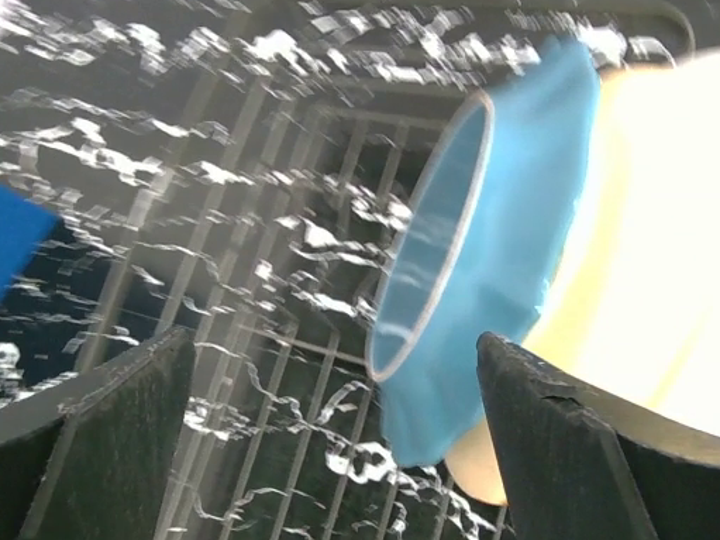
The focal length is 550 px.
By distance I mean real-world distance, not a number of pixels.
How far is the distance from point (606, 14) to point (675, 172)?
29.0cm

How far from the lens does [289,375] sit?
0.375 meters

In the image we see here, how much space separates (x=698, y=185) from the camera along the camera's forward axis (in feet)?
0.562

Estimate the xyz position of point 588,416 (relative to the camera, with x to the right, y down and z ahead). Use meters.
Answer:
(0.038, 0.025, 0.092)

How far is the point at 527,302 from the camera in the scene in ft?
0.556

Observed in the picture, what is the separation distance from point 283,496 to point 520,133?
10.54 inches

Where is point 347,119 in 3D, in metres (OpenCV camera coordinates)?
(-0.010, -0.118, 0.433)

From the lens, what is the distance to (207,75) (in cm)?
48.8

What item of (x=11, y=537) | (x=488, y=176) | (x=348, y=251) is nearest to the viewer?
(x=11, y=537)

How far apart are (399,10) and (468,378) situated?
0.370 metres

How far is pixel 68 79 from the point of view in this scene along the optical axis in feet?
1.757

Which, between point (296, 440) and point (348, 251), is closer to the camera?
point (296, 440)

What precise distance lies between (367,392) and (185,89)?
31.9 cm

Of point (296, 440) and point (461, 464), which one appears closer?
point (461, 464)

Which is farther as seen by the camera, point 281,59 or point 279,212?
point 281,59

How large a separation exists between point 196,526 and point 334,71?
0.358 m

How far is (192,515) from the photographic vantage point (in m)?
0.359

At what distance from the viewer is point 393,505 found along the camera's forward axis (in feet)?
1.085

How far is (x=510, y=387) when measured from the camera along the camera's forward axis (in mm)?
129

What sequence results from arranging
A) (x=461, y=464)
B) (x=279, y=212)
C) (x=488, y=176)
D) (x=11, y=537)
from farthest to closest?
(x=279, y=212)
(x=461, y=464)
(x=488, y=176)
(x=11, y=537)

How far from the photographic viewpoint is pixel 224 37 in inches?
19.62

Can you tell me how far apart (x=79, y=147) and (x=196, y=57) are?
137 millimetres

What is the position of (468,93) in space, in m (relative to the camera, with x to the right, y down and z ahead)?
(0.081, -0.131, 0.414)
